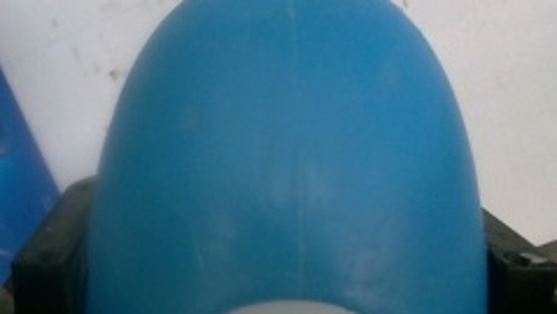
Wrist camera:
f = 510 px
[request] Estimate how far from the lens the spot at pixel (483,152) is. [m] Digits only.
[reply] 0.427
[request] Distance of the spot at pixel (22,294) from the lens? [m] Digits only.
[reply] 0.069
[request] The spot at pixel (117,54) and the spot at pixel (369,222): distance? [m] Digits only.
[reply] 0.344
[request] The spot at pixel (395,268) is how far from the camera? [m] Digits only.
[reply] 0.071
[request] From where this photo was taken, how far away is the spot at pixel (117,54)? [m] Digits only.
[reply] 0.375
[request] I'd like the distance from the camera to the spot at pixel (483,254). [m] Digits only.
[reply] 0.084
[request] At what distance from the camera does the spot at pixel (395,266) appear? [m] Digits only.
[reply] 0.071
